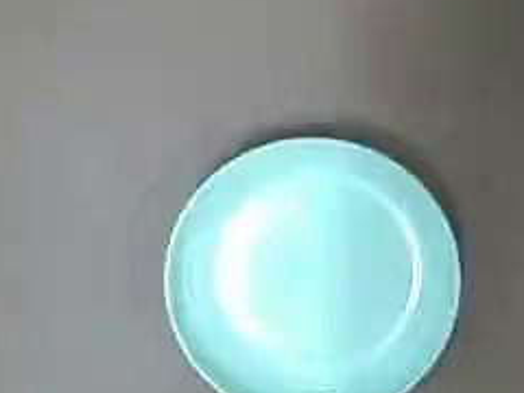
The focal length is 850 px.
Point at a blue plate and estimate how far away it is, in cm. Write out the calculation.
Pixel: (313, 260)
Edge pixels: (164, 280), (459, 280)
Size in pixels = 459 - 164 = 295 px
Real size ~ 20.2 cm
Depth = focal length * real size / size in pixels = 850 * 20.2 / 295 = 58.2 cm
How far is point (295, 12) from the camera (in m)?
0.584
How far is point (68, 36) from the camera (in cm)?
59.1
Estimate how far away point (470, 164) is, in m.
0.590
